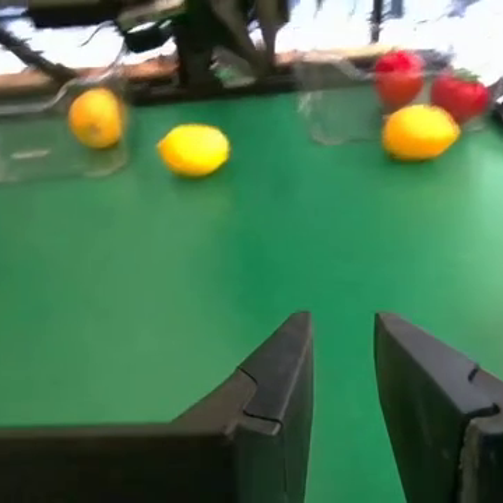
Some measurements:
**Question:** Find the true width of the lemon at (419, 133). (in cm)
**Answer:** About 8.1 centimeters.

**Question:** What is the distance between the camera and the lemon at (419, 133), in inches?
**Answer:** 18.8 inches.

